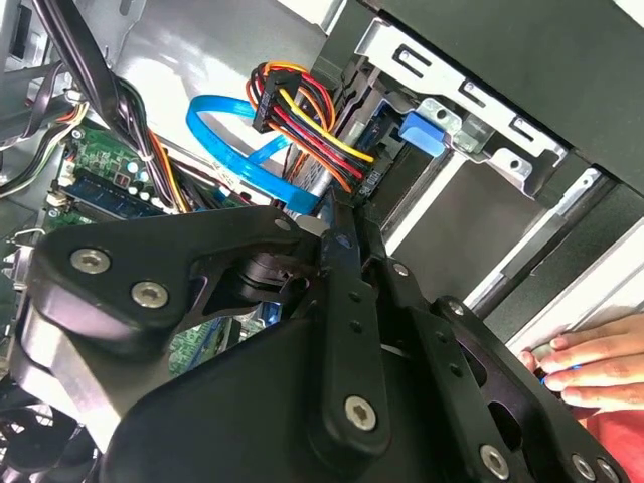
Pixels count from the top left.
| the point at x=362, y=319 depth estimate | 9 centimeters |
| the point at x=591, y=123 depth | 13 centimeters |
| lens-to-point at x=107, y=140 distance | 29 centimeters |
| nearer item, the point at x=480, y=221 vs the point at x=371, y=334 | the point at x=371, y=334 |
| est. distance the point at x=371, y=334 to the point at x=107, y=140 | 28 centimeters |
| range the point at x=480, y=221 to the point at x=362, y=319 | 15 centimeters |
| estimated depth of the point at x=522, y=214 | 18 centimeters |
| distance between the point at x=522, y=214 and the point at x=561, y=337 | 30 centimeters |
